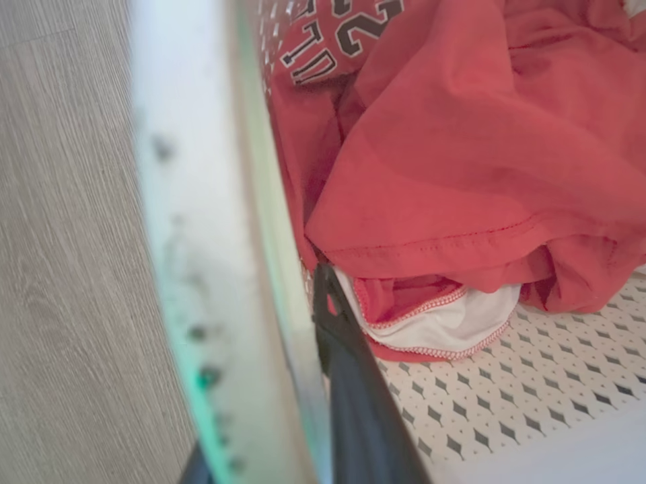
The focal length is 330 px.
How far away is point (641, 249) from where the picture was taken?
0.482ft

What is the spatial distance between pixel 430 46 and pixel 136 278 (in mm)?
324

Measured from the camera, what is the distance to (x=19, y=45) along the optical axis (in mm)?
287

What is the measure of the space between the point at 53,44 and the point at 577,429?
47.5 cm

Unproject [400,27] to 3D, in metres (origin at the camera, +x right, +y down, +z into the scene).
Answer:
(0.028, -0.078, 0.116)

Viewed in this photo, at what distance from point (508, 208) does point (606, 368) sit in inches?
3.75

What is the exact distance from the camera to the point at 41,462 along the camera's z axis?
332 mm

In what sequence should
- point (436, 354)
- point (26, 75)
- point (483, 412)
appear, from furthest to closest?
1. point (26, 75)
2. point (436, 354)
3. point (483, 412)

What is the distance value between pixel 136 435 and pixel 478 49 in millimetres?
434

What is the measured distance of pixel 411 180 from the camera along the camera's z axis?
13.0 centimetres

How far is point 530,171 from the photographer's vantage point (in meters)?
0.118

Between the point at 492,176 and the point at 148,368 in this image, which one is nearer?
the point at 492,176

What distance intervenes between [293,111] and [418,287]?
10.0 centimetres

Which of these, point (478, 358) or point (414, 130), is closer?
point (414, 130)

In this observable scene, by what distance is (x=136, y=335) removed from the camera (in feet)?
1.072

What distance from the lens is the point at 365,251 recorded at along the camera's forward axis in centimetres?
14.5

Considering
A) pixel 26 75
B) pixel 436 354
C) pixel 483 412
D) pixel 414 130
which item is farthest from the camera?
pixel 26 75

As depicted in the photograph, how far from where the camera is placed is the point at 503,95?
0.099m

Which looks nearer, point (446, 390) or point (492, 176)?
point (492, 176)

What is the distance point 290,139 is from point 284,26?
0.149 feet

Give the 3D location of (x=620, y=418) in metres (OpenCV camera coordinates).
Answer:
(0.122, 0.073, 0.134)

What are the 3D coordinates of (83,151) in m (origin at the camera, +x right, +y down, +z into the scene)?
(-0.228, -0.086, 0.301)

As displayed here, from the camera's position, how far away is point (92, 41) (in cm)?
29.8
